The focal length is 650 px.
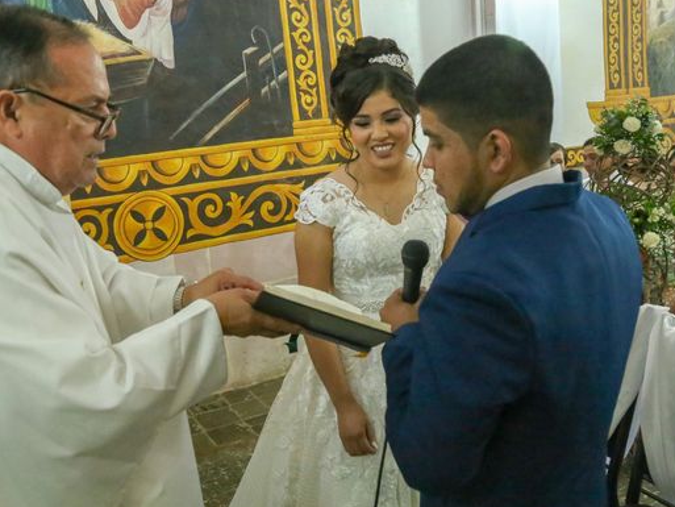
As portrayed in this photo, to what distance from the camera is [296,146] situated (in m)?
4.67

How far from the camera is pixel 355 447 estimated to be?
200 centimetres

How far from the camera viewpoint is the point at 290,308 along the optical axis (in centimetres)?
141

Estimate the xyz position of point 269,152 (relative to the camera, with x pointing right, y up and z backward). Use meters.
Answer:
(-0.48, 0.71, -4.56)

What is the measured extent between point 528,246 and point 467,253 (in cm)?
10

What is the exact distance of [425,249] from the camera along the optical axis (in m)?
1.32

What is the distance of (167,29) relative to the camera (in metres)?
4.12

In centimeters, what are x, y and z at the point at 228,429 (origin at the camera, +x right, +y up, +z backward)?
(-66, -107, -393)

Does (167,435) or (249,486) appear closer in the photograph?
(167,435)

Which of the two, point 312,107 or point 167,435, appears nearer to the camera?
point 167,435

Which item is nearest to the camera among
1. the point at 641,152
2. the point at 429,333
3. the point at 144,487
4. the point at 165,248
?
the point at 429,333

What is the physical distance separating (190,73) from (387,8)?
175 cm

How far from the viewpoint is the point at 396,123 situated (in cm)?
204

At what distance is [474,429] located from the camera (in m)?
1.05

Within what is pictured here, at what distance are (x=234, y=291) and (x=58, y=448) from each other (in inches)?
18.8

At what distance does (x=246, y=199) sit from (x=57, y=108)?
10.2ft

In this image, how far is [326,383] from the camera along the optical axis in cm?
203

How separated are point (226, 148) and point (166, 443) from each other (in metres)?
3.07

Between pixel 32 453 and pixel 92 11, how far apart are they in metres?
3.36

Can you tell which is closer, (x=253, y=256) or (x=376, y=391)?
(x=376, y=391)

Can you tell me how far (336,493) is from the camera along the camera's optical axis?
2044mm

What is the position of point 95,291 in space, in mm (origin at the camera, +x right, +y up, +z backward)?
(-617, -98, -1665)

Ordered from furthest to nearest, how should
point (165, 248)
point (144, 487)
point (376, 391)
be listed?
1. point (165, 248)
2. point (376, 391)
3. point (144, 487)
